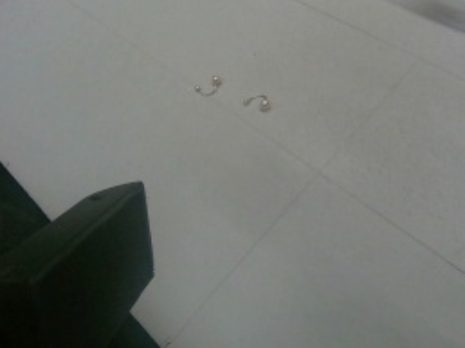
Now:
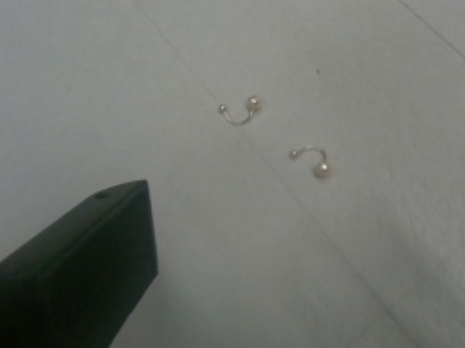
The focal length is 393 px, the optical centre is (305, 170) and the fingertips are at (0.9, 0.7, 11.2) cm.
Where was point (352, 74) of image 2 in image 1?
[276, 50]
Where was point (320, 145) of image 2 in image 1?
[261, 93]
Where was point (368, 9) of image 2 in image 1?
[280, 12]
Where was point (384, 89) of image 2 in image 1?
[298, 53]
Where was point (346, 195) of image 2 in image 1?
[283, 116]
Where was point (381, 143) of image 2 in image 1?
[300, 82]
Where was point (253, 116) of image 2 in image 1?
[217, 88]
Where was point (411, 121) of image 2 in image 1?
[318, 66]
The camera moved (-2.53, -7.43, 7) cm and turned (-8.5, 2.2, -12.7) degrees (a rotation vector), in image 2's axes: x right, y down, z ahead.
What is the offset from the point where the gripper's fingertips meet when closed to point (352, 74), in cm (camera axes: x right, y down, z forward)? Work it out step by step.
Match in image 1: (276, 50)
Lens distortion: small
Without the rotation = (276, 50) rotated by (8.5, -2.2, 12.7) degrees = (294, -23)
Parallax in y = -23 - 74 = -97 px
Pixels from centre = -23 - 170 = -193 px
Depth = (focal length × move down - pixels from centre × move ahead) / parallax = (393 × (-7.43) - (-193) × 7) / (-97) = (-2919.99 - (-1351)) / (-97) = -1568.99 / (-97) = 16.2 cm
Right of the camera = (x - centre x) × depth / focal length = (352 - 305) × 16.2 / 393 = 1.9 cm
Down from the camera = (y - centre y) × depth / focal length = (74 - 170) × 16.2 / 393 = -4.0 cm
From the fingertips = (right, down, depth) - fingertips = (1.9, -4.0, 16.2) - (0.9, 0.7, 11.2) = (1.0, -4.7, 5.0) cm
If I closed now, would that point be between the fingertips? no
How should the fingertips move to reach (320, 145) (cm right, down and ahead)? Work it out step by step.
Match in image 1: (261, 93)
Lens distortion: small
Without the rotation = (261, 93) rotated by (8.5, -2.2, 12.7) degrees = (269, 20)
Parallax in y = 20 - 145 = -125 px
Pixels from centre = 20 - 170 = -150 px
Depth = (focal length × move down - pixels from centre × move ahead) / parallax = (393 × (-7.43) - (-150) × 7) / (-125) = (-2919.99 - (-1050)) / (-125) = -1869.99 / (-125) = 15.0 cm
Right of the camera = (x - centre x) × depth / focal length = (320 - 305) × 15.0 / 393 = 0.6 cm
Down from the camera = (y - centre y) × depth / focal length = (145 - 170) × 15.0 / 393 = -1.0 cm
From the fingertips = (right, down, depth) - fingertips = (0.6, -1.0, 15.0) - (0.9, 0.7, 11.2) = (-0.3, -1.7, 3.8) cm
If I closed now, would that point be between the fingertips? no
